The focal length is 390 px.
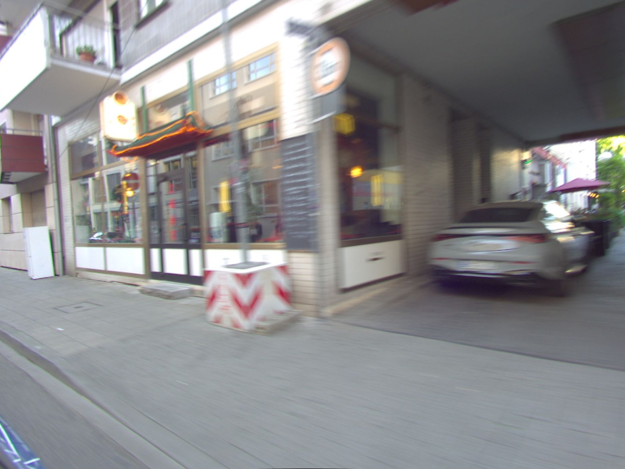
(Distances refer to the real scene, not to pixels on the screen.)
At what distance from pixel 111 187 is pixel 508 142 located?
1221 centimetres

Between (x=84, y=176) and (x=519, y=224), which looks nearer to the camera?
(x=519, y=224)

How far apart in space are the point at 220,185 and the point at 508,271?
486 cm

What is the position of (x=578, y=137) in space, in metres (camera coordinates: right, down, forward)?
(9.36, -3.30, 13.79)

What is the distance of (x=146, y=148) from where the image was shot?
287 inches

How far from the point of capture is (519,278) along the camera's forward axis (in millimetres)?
5154

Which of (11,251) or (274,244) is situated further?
(11,251)

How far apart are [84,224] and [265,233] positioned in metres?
6.19

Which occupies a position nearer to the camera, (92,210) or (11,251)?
(92,210)

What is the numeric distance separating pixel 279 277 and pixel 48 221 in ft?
32.8

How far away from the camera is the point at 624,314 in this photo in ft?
15.1

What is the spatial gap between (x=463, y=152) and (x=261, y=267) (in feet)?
24.4

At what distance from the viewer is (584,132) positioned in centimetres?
1365

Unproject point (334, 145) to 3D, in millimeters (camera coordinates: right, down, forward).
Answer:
(306, -1166, 5265)

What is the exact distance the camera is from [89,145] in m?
10.7

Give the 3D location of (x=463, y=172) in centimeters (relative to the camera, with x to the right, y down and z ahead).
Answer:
(400, -158, 1033)

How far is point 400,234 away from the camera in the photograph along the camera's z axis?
6991 mm

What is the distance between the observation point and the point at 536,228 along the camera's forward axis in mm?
5254

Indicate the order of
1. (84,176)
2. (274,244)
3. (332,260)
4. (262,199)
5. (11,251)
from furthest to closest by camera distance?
(11,251) > (84,176) > (262,199) > (274,244) > (332,260)

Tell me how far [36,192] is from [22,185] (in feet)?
1.58

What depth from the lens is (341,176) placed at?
217 inches

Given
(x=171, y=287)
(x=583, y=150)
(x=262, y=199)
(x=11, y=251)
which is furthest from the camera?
(x=583, y=150)

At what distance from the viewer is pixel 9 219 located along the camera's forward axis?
15.7 metres
